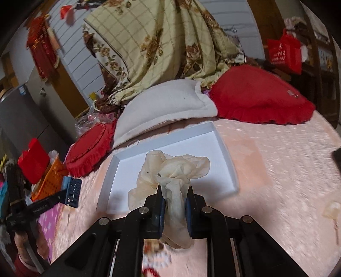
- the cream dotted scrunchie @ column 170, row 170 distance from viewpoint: 14.3 centimetres
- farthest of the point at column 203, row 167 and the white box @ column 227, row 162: The white box @ column 227, row 162
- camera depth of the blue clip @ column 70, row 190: 20.1 centimetres
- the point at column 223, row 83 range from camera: 41.4 centimetres
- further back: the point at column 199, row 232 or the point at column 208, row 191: The point at column 208, row 191
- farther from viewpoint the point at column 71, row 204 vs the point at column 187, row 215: The point at column 71, row 204
